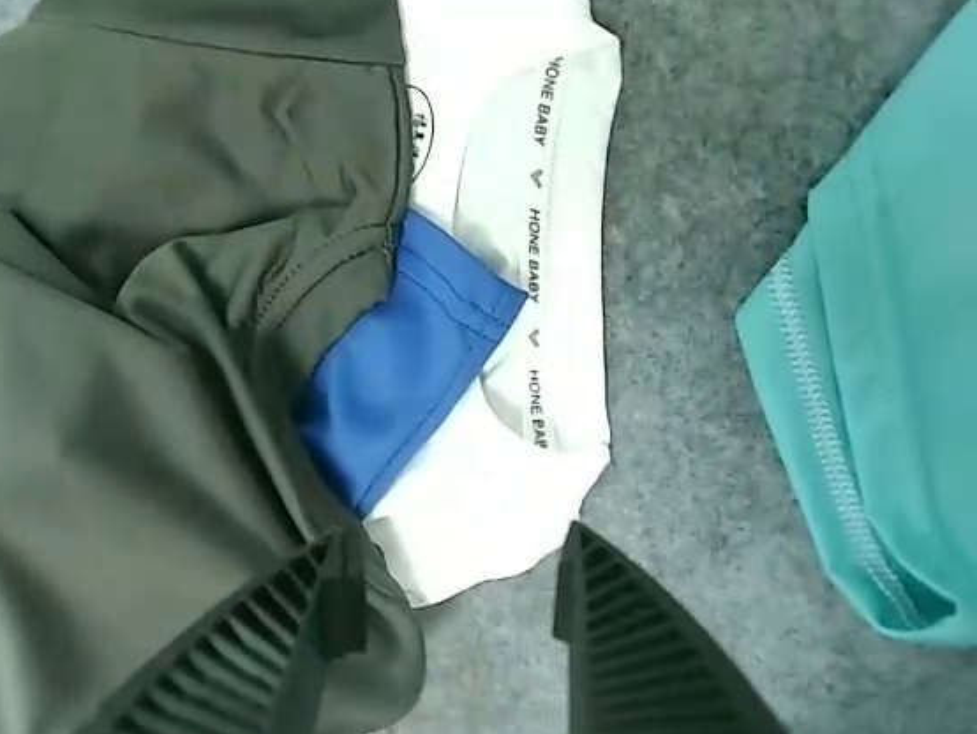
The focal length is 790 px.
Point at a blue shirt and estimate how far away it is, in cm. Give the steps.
Location: (404, 369)
Edge pixels: (322, 470), (470, 252)
Size in pixels = sqrt((470 - 322)^2 + (470 - 252)^2) = 263 px
Actual size: about 8.0 cm
Distance from the camera = focal length * actual size / size in pixels = 790 * 8.0 / 263 = 24.0 cm
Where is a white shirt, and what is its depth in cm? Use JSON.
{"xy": [528, 256], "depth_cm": 24.2}
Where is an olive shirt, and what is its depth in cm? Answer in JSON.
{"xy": [62, 381], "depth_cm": 21.1}
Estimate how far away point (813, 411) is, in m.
0.238
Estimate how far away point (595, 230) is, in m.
0.242
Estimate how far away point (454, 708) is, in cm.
27.0
